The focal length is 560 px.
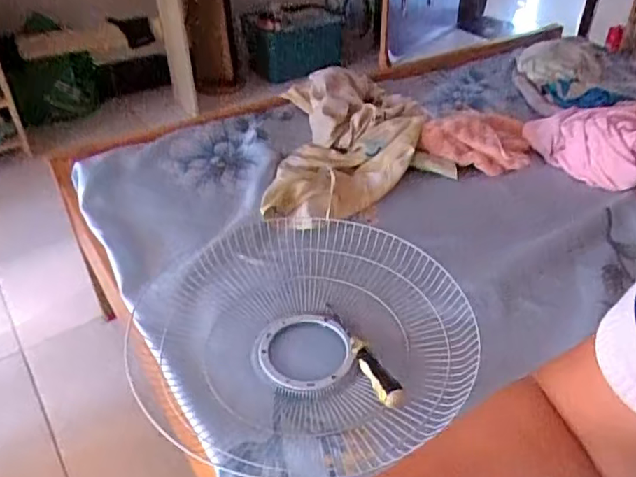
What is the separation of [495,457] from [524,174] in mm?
822

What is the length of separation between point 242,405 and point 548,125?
829 millimetres

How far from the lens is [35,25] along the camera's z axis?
222.7 centimetres

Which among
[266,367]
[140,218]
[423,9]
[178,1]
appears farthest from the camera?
[423,9]

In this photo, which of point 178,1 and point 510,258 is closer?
point 510,258

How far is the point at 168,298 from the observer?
78.1cm

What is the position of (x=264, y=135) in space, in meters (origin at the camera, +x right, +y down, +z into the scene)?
(-0.105, -0.205, 1.128)

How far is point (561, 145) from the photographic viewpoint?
1.075 m

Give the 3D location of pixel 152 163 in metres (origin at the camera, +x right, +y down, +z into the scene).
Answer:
(-0.309, -0.141, 1.077)

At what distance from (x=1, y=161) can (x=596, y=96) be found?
1706mm

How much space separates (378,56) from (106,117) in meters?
1.123

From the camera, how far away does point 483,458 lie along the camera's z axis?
1.089 feet

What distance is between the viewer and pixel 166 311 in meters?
0.778

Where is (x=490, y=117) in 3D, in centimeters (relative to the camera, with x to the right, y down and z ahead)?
(37.3, -26.3, 119.2)

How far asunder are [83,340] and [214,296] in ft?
1.629

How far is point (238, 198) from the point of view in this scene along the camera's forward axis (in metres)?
1.031

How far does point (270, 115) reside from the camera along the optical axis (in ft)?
3.709

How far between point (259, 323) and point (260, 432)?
16.4 cm

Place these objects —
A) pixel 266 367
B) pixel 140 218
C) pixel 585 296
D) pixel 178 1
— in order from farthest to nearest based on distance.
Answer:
pixel 178 1
pixel 140 218
pixel 585 296
pixel 266 367

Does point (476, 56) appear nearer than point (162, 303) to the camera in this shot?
No

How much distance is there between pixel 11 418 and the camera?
3.563 feet

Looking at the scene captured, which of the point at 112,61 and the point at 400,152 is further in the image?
the point at 112,61

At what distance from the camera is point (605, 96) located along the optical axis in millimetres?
1262
